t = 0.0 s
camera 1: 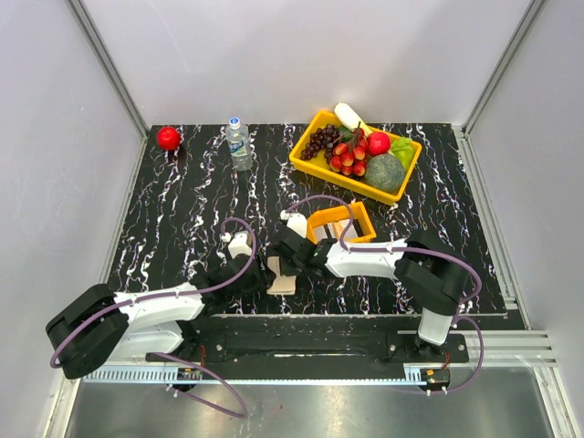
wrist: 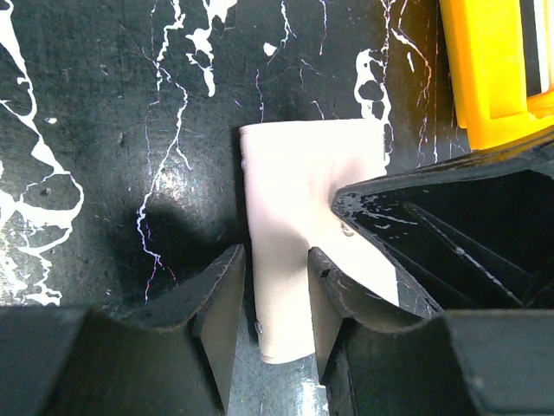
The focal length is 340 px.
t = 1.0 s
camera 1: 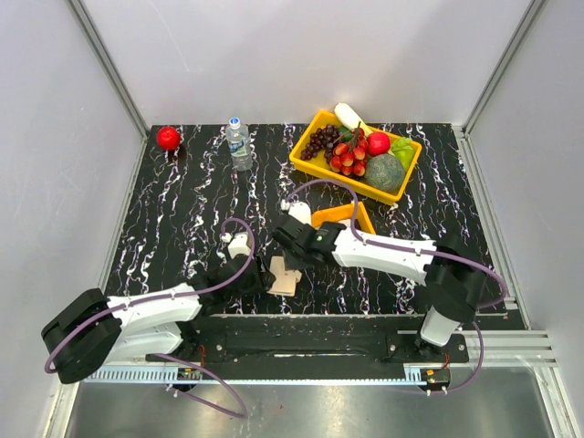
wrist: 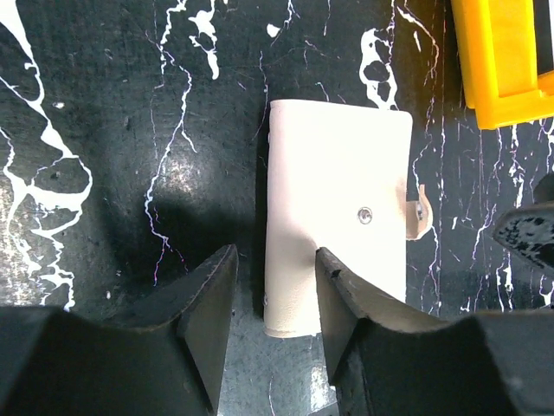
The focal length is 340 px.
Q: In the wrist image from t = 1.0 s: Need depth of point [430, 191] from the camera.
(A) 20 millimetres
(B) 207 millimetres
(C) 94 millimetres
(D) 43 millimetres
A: B
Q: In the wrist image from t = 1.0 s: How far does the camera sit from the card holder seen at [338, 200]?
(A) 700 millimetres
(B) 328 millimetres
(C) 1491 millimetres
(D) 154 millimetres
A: D
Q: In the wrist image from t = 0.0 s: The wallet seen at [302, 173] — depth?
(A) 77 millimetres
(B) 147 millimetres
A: B
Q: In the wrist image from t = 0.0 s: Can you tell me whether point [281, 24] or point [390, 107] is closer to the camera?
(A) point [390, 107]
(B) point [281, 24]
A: B
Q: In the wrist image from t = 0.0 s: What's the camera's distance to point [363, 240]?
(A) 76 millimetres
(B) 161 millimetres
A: B
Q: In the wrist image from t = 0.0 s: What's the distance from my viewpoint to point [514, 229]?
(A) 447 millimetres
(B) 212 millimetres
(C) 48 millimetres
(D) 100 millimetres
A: D
